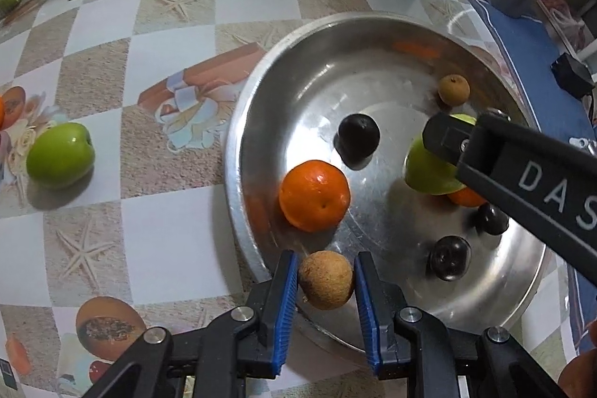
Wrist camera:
Query: Judging by depth from the camera, is the small orange at [313, 193] farther or closer than the steel bowl at [379, 65]?
Result: closer
Query: Is the small orange at [313, 193] too wide to fit in a gripper that opens to 7.4cm?
Result: nope
Query: Given the small orange at [313, 193], is the steel bowl at [379, 65] down or up from it in the picture?
Result: up
